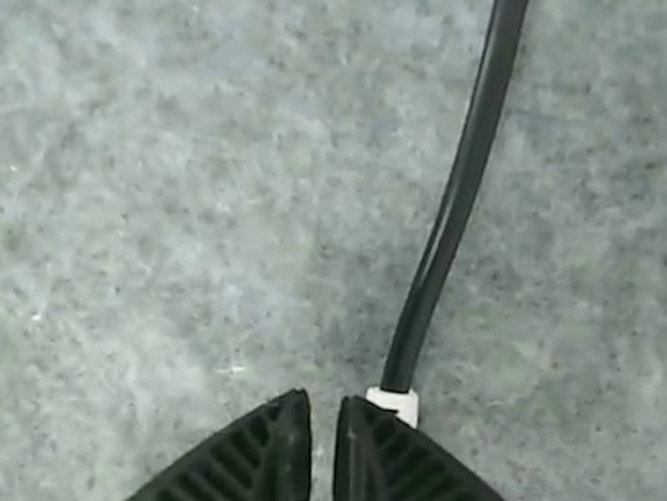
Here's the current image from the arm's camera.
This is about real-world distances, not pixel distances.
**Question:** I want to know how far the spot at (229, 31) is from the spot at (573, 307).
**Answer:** Estimated: 0.08m.

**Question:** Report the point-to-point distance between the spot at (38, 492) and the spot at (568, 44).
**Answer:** 0.13m or so.

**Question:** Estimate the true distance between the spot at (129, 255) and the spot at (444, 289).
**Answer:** It's about 0.06m.

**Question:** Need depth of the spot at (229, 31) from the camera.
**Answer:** Estimated at 0.13m.

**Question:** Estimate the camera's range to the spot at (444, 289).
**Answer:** About 0.14m from the camera.

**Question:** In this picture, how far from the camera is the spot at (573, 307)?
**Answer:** Close to 0.14m.

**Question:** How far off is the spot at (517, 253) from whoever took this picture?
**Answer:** Roughly 0.13m from the viewpoint.

